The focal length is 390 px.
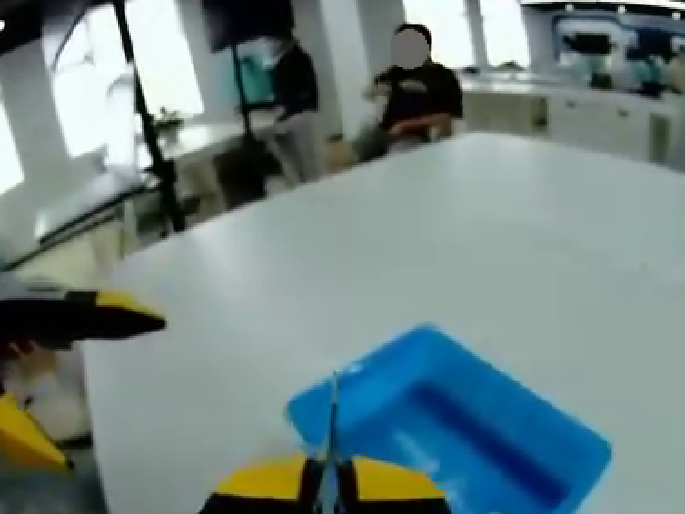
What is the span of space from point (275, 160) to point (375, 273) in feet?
6.569

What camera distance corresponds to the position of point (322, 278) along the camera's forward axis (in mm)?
477

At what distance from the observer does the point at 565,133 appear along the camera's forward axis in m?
2.232

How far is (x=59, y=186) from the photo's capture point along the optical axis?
10.203 feet

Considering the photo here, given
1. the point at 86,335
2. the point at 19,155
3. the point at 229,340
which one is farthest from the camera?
the point at 19,155

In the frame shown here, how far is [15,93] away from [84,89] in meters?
0.793

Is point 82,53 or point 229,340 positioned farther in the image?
point 82,53

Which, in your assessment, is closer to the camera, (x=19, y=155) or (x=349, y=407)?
(x=349, y=407)

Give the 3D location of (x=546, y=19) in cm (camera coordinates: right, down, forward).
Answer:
(346.0, -402.2, 491.5)

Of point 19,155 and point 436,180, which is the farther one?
point 19,155

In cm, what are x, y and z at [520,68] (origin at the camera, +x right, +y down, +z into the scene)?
(255.7, -270.4, 460.8)

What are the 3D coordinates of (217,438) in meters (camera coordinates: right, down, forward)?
(-0.099, 0.145, 0.272)

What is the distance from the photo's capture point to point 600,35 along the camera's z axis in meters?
3.469

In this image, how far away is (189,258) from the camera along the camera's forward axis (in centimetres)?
59.5

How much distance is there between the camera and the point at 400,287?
1.415ft

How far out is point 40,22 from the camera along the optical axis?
2.401 metres

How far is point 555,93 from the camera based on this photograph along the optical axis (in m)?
2.193

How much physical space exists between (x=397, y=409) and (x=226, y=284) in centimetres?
30.9

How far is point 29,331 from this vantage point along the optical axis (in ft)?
0.601

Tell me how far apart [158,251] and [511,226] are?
597 mm

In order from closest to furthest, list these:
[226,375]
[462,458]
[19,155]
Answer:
[462,458]
[226,375]
[19,155]

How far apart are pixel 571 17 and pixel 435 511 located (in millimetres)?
6785

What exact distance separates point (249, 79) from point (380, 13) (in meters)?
2.378
